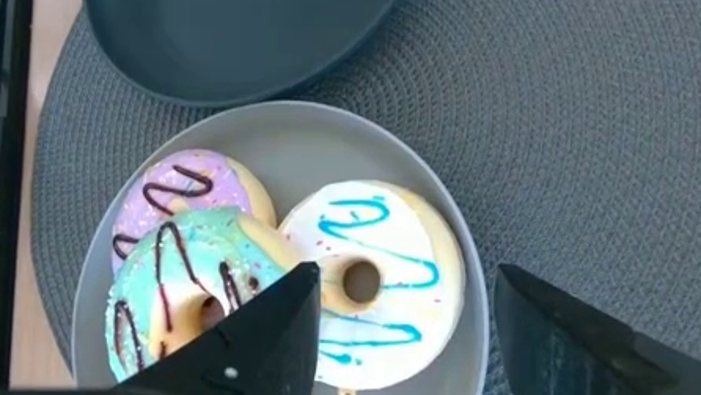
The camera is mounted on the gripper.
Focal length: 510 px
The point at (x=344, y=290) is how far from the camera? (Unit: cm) 20.1 centimeters
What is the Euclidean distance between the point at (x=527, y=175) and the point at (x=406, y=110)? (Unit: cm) 6.3 centimeters
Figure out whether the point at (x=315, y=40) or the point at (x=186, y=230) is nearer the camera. the point at (x=186, y=230)
